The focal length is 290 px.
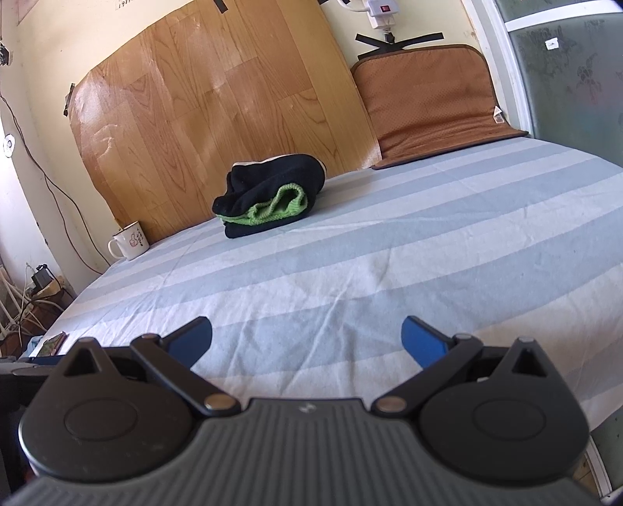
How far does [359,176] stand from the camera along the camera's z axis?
0.501 m

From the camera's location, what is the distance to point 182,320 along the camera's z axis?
284 millimetres

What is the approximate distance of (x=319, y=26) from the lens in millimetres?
465

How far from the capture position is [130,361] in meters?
0.076

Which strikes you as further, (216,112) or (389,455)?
(216,112)

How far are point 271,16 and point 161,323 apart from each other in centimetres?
60.6

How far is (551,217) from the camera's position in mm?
202

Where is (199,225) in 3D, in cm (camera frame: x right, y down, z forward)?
(-26.0, -6.8, 64.6)

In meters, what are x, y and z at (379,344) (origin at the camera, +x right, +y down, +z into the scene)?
(0.043, 0.057, 0.175)

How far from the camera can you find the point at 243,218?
43.8 cm

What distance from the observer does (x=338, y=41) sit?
481 millimetres

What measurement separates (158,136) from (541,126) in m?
0.894

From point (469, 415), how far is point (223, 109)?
0.660 metres

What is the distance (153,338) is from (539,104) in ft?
2.527

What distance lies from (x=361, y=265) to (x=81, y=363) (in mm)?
228

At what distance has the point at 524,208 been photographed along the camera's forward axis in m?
0.232

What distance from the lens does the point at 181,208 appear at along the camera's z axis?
26.02 inches

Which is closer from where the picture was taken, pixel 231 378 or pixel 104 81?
pixel 231 378

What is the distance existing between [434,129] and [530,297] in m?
0.496

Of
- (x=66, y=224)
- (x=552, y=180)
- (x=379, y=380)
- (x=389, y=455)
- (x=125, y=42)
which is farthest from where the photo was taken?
(x=66, y=224)

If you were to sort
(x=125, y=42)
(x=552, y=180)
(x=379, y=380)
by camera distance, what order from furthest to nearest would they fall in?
1. (x=125, y=42)
2. (x=552, y=180)
3. (x=379, y=380)

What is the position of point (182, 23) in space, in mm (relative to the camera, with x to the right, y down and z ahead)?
(-291, -526, 462)
